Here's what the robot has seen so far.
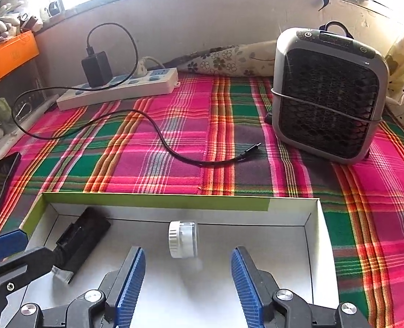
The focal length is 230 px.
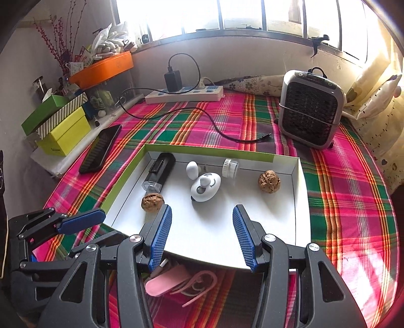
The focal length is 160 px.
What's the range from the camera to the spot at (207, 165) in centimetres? 23.4 centimeters.
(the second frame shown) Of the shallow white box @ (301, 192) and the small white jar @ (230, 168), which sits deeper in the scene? The small white jar.
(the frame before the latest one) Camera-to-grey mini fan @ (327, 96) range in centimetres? 18.3 centimeters.
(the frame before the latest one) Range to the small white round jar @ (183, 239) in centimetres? 14.3 centimeters.
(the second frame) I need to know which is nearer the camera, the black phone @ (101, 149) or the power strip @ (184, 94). The black phone.
